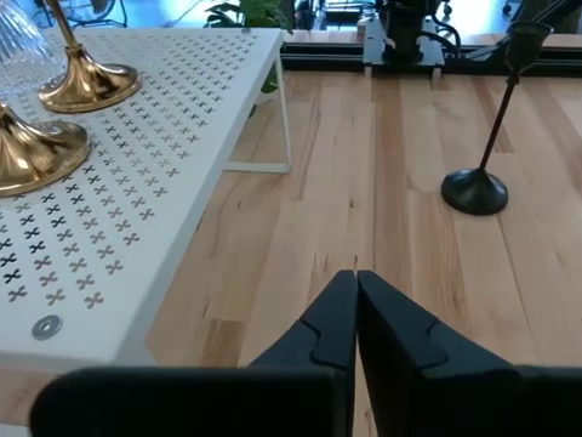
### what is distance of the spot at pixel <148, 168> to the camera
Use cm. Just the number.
21.8

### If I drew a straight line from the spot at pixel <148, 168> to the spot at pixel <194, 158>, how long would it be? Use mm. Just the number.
25

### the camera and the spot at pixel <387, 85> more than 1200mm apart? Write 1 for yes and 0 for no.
0

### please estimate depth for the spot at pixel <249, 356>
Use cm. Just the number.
30.3

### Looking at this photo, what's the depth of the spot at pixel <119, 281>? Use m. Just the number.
0.162

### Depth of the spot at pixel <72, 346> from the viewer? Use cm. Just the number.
14.2

